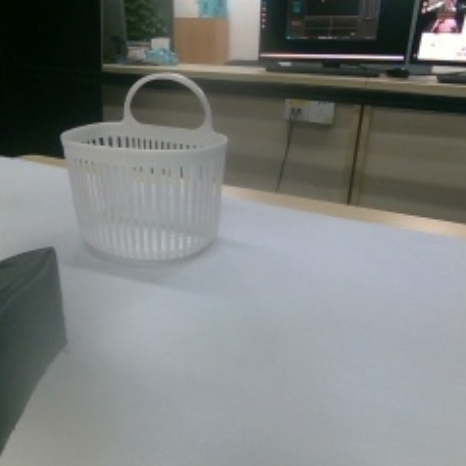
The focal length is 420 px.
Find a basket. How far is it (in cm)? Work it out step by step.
Pixel: (144, 195)
Edge pixels: (70, 186), (224, 155)
Apparent size = sqrt((224 - 70)^2 + (186 - 155)^2) = 157 px
Physical size: about 12.9 cm
Distance = focal length * physical size / apparent size = 420 * 12.9 / 157 = 34.5 cm
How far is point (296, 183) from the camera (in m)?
1.601
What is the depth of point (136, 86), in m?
0.383
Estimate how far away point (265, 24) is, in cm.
176.9
